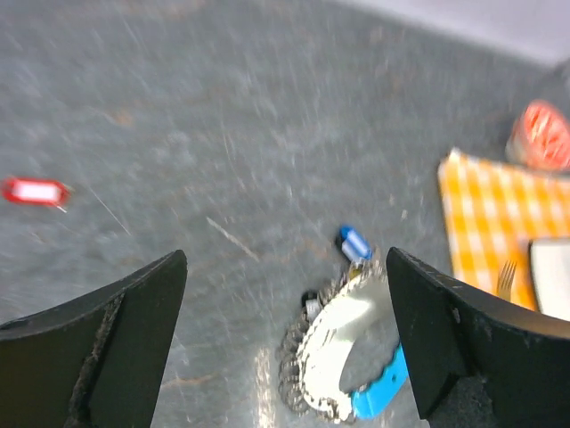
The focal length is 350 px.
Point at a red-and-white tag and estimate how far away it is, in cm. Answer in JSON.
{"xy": [35, 191], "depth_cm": 30.6}
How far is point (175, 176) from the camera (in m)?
0.359
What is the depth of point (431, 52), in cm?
58.8
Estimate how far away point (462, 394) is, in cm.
8.6
